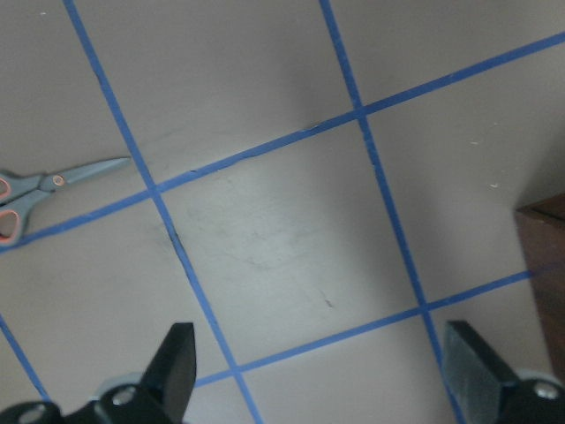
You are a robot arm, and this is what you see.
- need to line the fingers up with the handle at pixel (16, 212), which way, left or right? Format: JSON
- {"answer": "left"}
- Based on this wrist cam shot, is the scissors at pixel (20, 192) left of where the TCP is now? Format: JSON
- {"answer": true}
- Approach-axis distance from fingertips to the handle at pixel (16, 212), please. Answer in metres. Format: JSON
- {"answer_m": 0.293}
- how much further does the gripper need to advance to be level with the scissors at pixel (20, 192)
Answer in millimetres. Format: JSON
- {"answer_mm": 294}
